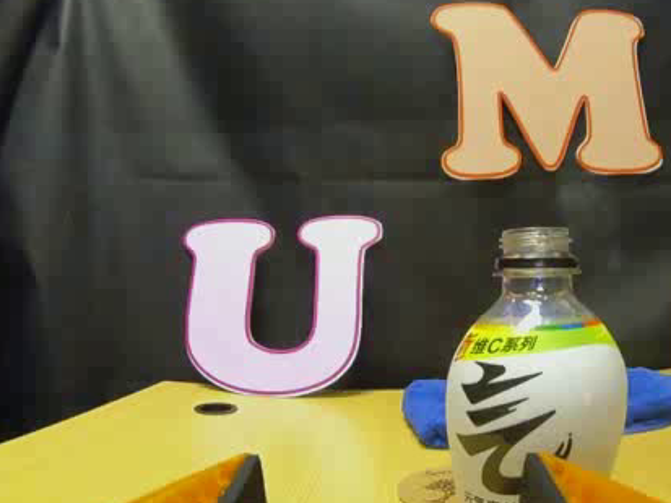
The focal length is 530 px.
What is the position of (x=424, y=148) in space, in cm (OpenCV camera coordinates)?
(12.4, -16.4, 70.6)

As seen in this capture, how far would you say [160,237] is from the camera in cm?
74.4

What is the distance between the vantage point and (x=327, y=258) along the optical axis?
71.3cm

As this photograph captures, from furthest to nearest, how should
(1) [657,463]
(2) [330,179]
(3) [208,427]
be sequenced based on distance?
1. (2) [330,179]
2. (3) [208,427]
3. (1) [657,463]

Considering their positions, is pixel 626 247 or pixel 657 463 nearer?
pixel 657 463

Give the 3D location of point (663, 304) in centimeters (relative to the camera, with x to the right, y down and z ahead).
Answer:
(48.6, 9.4, 66.1)

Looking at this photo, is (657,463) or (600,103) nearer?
(657,463)

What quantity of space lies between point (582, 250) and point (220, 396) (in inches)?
22.11

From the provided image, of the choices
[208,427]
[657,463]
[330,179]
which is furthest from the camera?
[330,179]

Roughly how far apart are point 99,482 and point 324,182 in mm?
522

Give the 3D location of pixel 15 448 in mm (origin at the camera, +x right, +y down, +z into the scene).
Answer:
(-318, 217, 402)

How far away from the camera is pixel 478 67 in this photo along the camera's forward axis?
0.690m

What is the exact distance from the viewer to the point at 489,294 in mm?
696

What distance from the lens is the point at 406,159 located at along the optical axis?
70.9 cm

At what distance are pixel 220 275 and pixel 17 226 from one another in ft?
1.298

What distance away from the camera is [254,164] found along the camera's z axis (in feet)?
2.406

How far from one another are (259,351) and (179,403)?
0.137 metres

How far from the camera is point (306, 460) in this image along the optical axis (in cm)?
43.3

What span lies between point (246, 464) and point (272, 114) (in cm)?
67.0

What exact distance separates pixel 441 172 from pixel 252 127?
0.929 feet

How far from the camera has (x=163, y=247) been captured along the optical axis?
29.25 inches

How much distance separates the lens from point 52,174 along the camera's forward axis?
0.762 meters
